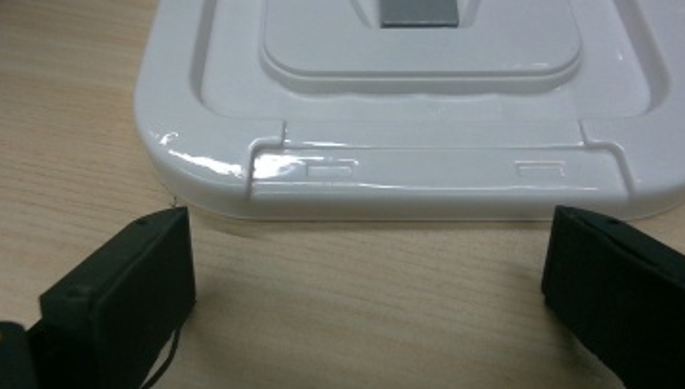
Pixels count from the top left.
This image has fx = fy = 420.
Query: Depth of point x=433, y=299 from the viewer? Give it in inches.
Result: about 4.0 inches
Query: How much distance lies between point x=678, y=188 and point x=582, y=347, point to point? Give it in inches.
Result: about 1.8 inches
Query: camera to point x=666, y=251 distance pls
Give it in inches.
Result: about 2.7 inches
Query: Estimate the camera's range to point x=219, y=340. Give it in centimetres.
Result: about 9.6 centimetres
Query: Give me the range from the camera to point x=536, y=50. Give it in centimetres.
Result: about 12.5 centimetres
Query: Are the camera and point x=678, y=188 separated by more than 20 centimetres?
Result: no
